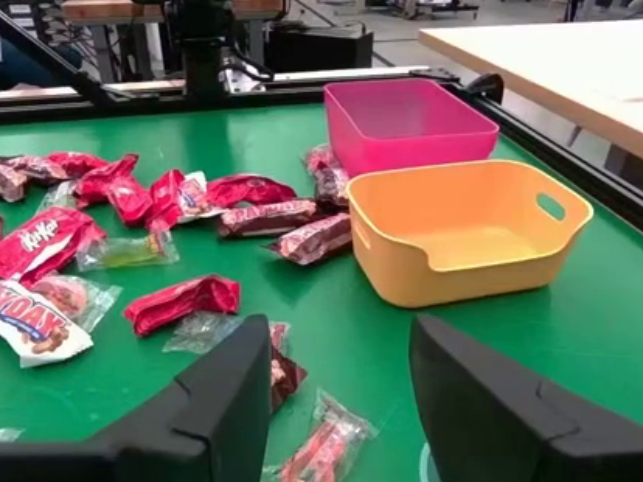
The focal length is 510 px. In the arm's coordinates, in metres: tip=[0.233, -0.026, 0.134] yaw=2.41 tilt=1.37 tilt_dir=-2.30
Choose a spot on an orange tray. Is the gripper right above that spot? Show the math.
Orange tray: at (466, 230)
Where the gripper would land: below the picture
Offset right in the picture ≈ 0.133 m
Offset up in the picture ≈ 0.282 m
Picture right, in the arm's axes = (cos(yaw), sin(yaw)) = (cos(2.41), sin(2.41)) = (-0.744, 0.668)
Picture up, in the arm's axes = (-sin(yaw), cos(yaw)) = (-0.668, -0.744)
Move = offset right × picture right + offset up × picture up = 0.133 × (-0.744, 0.668) + 0.282 × (-0.668, -0.744) = (-0.287, -0.121) m
Target = tip + move = (0.233, -0.026) + (-0.287, -0.121) = (-0.054, -0.147) m
Distance to move = √((-0.287)² + (-0.121)²) = 0.311 m
Lined up (within 0.02 m)? 0.311 ≥ 0.02, so no
